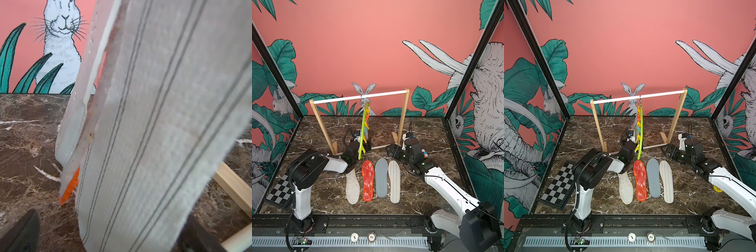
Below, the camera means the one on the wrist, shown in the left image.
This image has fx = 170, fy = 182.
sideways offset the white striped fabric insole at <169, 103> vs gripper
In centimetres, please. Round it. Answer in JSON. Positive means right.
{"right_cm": 2}
